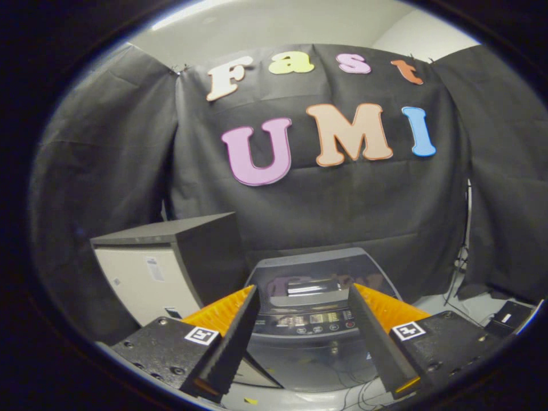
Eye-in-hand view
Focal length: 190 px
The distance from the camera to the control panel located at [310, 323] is 269 millimeters.
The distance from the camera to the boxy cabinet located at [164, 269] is 241 millimeters.
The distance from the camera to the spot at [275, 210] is 735 millimeters.
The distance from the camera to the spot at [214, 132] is 746 millimeters.
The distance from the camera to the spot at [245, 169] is 740 millimeters.
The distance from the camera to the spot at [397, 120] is 636 millimeters.
